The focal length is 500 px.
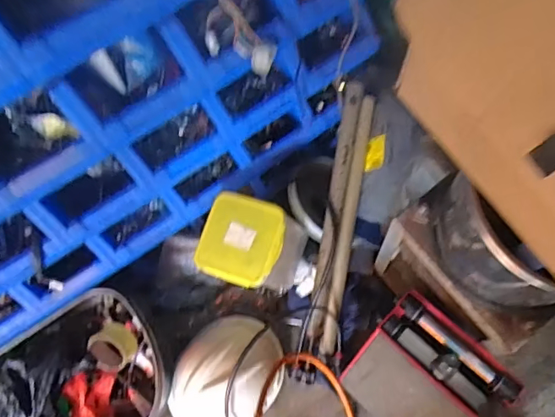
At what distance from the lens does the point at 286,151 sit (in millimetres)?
1077

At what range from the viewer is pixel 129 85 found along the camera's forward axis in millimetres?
707

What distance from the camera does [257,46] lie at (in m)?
0.69

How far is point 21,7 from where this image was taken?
59.5cm

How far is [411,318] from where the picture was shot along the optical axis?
75.8 cm

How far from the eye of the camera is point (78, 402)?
105.3cm

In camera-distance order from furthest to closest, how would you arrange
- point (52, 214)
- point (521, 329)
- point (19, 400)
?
point (19, 400) > point (52, 214) > point (521, 329)

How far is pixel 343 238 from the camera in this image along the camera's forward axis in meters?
1.03

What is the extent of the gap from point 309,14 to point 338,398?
0.76 meters

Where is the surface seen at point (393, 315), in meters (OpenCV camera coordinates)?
(0.182, 0.167, 0.758)

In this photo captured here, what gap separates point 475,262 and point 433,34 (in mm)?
383

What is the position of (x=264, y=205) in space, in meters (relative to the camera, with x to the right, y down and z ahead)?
(-0.020, -0.006, 0.922)

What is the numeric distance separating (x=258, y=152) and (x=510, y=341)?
0.61 meters

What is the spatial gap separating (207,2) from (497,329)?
578mm

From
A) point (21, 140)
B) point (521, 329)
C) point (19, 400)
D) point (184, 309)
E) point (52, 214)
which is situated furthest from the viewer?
point (184, 309)

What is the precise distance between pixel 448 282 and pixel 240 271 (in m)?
0.39

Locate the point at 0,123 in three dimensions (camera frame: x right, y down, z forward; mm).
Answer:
(-350, -108, 692)

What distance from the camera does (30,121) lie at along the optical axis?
70.0 centimetres

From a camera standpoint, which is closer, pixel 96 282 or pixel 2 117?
pixel 2 117

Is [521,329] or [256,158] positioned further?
[256,158]

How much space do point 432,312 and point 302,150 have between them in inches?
21.98

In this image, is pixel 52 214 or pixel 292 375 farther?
pixel 292 375

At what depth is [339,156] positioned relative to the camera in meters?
1.00
